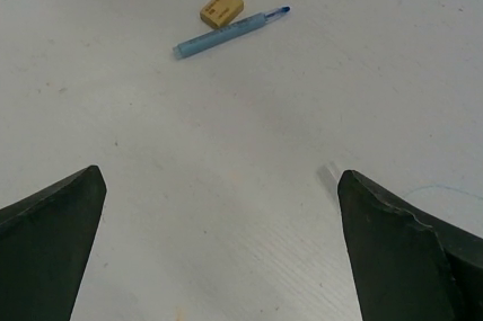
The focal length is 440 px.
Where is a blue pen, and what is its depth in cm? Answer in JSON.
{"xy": [254, 23], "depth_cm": 36.9}
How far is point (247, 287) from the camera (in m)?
0.298
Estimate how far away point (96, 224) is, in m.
0.146
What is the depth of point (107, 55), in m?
0.367
